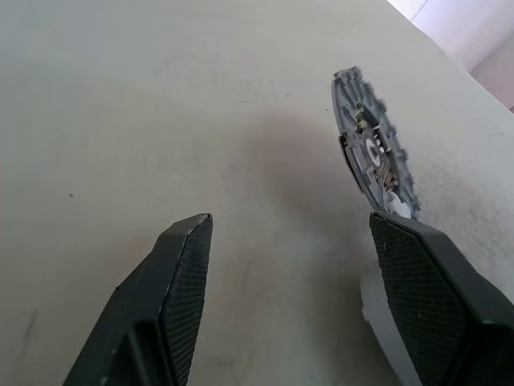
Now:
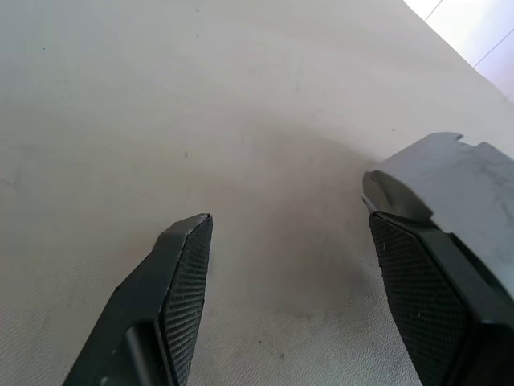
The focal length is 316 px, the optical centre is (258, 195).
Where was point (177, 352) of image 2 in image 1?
on the gripper
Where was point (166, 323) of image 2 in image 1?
on the gripper
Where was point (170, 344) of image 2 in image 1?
on the gripper
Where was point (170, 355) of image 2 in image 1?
on the gripper
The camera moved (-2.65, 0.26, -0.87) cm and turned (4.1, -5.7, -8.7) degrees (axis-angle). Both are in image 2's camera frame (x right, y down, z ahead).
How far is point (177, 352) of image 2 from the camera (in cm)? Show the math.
Same point in image 1: it moves with the camera, so can't triangulate
Estimated depth ~ 6.5 cm
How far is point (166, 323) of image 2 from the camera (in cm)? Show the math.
Same point in image 1: it moves with the camera, so can't triangulate
Estimated depth ~ 6.0 cm
